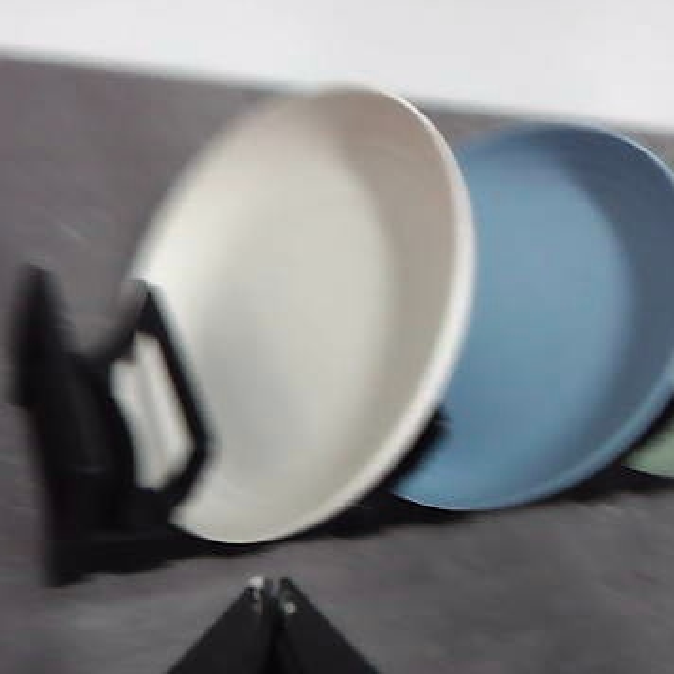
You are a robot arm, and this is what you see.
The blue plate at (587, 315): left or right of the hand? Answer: The blue plate? right.
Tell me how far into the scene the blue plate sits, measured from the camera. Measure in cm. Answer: It's about 41.5 centimetres away.
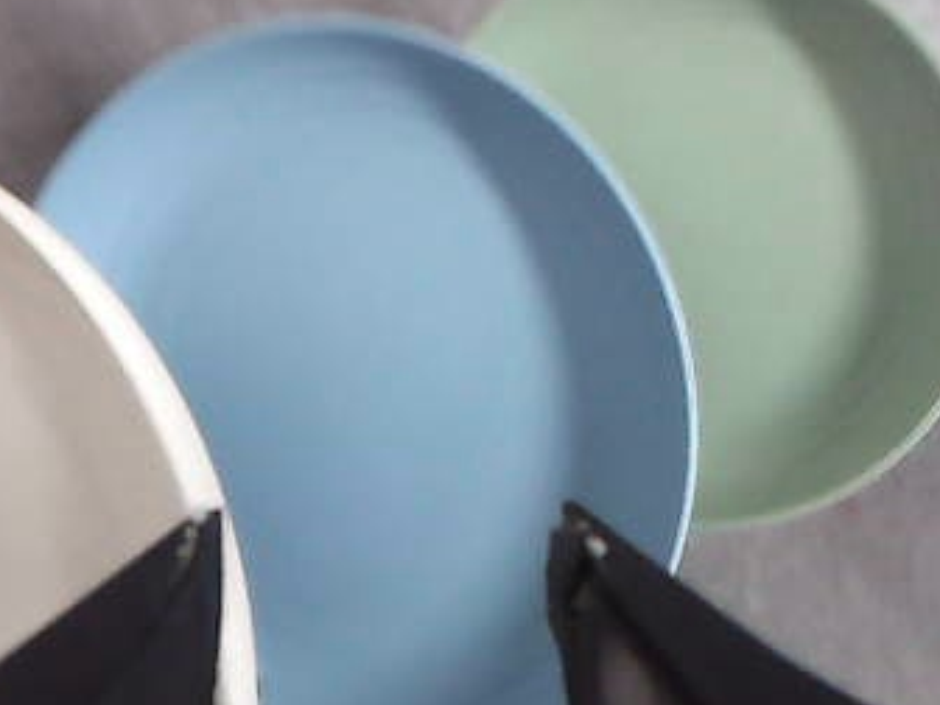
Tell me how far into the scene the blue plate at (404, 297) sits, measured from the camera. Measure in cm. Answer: It's about 33.7 centimetres away.
